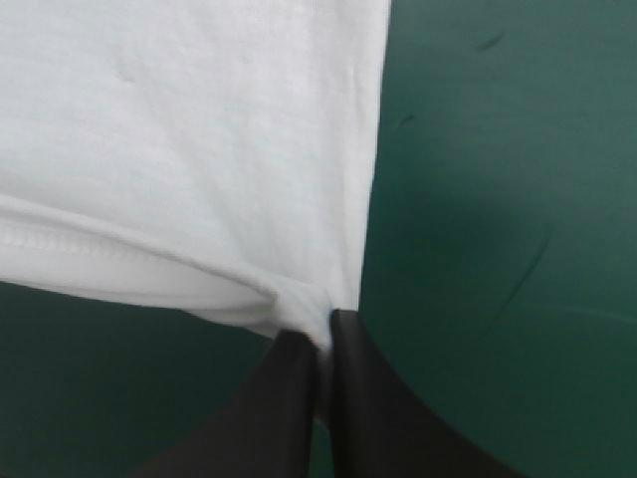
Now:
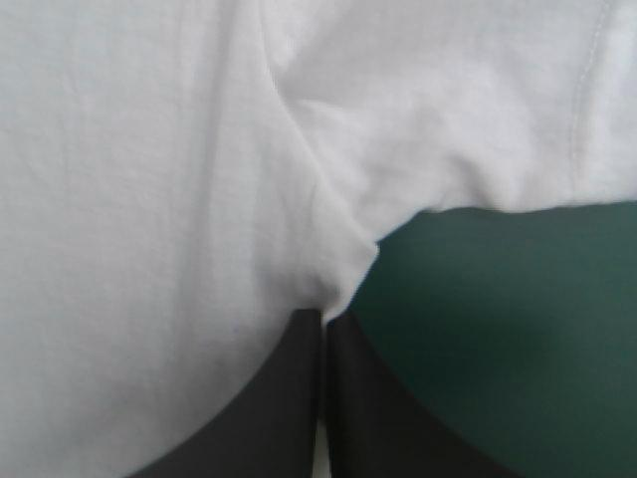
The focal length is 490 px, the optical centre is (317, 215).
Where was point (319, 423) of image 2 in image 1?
on the gripper
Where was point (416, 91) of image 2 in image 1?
out of view
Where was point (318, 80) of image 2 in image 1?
out of view
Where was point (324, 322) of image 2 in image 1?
on the gripper
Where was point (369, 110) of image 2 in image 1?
out of view
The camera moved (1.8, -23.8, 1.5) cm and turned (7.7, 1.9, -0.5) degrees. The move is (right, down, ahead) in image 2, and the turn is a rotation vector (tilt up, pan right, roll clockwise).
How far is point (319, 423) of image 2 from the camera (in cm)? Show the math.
In image 1: it moves with the camera, so can't triangulate
Depth ≈ 11.0 cm
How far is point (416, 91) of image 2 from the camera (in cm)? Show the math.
In image 1: out of view, so can't triangulate
Depth ≈ 11.2 cm
